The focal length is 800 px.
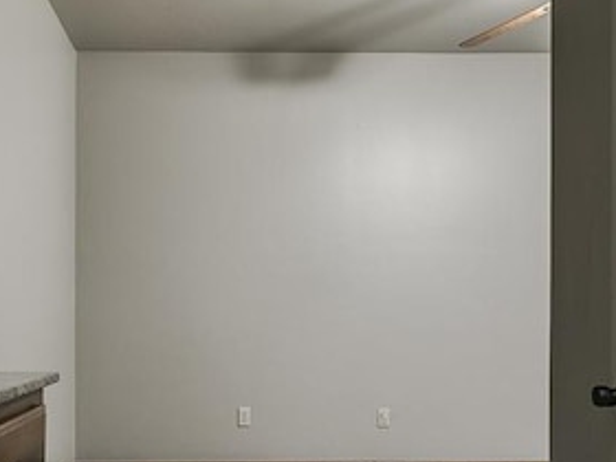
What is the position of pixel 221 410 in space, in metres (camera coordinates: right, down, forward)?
(-0.55, 1.12, 4.89)

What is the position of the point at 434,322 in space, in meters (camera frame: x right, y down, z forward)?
(0.80, 0.59, 5.09)

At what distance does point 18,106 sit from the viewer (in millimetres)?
3586

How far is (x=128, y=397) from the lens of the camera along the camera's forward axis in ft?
15.9

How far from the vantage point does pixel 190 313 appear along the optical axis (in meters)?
4.93

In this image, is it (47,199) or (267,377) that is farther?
(267,377)

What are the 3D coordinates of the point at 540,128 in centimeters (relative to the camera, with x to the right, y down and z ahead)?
(147, -64, 524)

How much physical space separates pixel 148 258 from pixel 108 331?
0.51 metres

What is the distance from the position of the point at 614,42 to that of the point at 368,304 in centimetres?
392

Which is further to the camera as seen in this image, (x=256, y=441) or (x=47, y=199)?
(x=256, y=441)

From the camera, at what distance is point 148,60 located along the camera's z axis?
5038 millimetres

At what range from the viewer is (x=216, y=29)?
15.4 feet

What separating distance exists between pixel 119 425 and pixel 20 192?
6.05ft

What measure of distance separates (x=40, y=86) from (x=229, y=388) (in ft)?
6.88

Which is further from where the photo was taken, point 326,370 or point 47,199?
point 326,370

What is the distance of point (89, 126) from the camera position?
16.3 ft

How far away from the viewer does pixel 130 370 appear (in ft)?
15.9

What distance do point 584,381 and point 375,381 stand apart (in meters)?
3.56

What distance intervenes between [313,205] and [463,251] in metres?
1.00

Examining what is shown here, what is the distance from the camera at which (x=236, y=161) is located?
503 centimetres

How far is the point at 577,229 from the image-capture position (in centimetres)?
156
